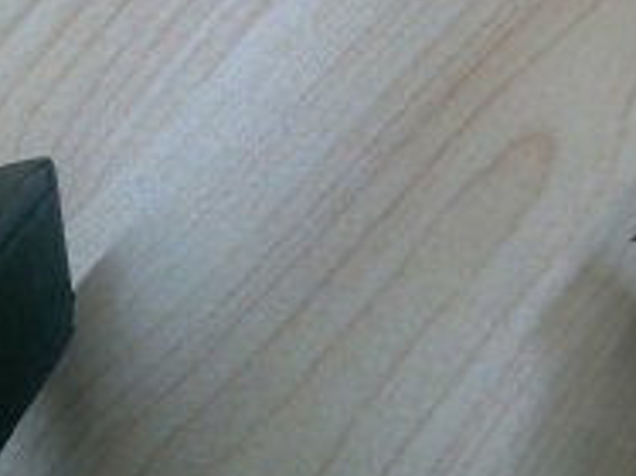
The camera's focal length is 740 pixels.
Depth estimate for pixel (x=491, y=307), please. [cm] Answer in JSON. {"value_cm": 10.1}
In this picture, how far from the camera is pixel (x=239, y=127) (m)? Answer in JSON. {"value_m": 0.112}
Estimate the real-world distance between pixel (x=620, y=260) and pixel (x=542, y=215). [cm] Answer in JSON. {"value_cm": 1.2}
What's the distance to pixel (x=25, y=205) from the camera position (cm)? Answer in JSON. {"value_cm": 8.0}
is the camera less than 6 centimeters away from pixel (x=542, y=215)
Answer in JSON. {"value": false}
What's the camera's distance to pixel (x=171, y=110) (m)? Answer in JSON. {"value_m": 0.113}
